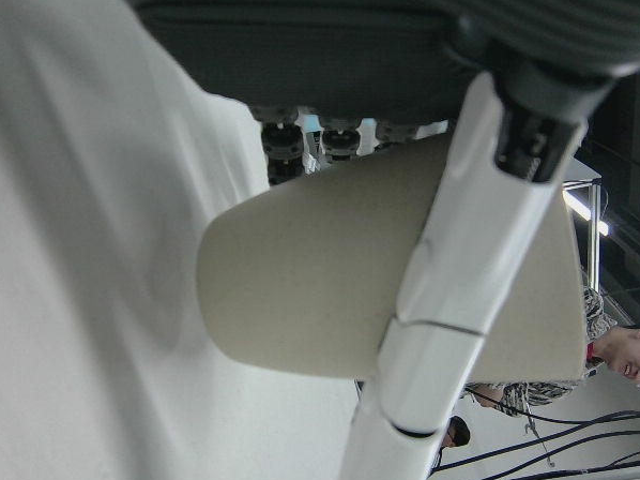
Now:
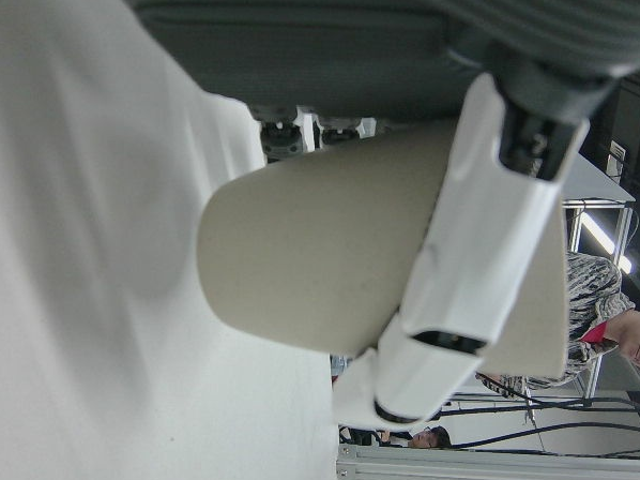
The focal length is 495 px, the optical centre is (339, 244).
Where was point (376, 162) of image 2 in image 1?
moved
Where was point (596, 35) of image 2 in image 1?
on the gripper
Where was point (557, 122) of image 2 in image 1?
on the gripper
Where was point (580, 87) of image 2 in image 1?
on the gripper
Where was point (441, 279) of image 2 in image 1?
moved
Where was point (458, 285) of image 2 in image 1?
moved
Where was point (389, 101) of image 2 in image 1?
on the gripper
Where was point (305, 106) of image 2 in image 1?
on the gripper
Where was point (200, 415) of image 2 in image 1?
out of view
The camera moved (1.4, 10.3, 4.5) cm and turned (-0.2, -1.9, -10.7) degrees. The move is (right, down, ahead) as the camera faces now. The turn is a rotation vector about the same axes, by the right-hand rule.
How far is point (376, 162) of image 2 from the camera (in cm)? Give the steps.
Match in image 1: it moved, so can't triangulate
Estimated depth ≈ 11.5 cm
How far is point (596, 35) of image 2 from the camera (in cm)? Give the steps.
Match in image 1: it moves with the camera, so can't triangulate
Estimated depth ≈ 5.5 cm
